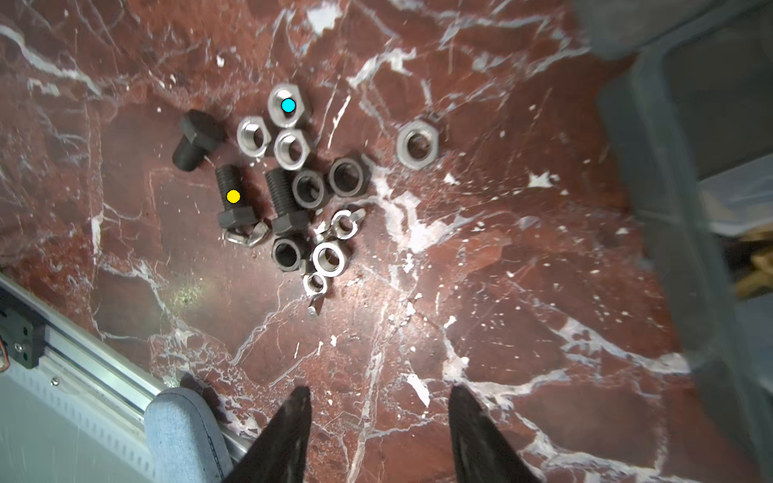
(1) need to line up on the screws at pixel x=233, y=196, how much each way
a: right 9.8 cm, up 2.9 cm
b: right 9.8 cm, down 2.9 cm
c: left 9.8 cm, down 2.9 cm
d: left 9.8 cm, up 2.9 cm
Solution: d
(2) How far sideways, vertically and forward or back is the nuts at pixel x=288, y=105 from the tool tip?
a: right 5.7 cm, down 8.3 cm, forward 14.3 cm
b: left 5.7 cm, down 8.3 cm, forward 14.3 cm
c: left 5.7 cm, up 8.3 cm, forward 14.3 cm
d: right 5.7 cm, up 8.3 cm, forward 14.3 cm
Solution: c
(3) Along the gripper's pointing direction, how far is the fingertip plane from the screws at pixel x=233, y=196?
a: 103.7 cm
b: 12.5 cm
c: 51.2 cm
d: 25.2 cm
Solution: b
